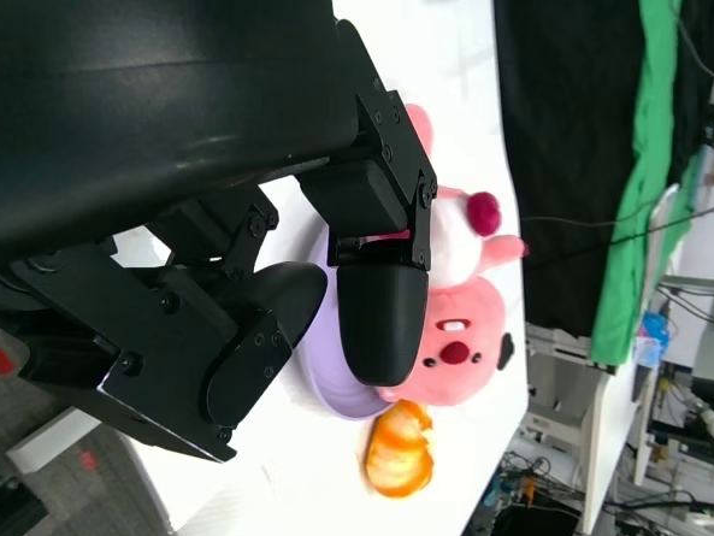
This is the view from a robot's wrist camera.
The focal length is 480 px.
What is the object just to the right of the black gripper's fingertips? A pink plush doll
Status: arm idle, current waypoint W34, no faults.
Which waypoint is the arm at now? Waypoint W34
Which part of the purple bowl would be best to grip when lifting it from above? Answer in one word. Rim
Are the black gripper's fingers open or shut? Partly open
Range to the surface at <229, 266> in centimetres? Close to 12.5 cm.
Tell me which of the surface at <565, 3> and the doll @ <464, 330> sits nearer to the lens. I'd say the doll @ <464, 330>.
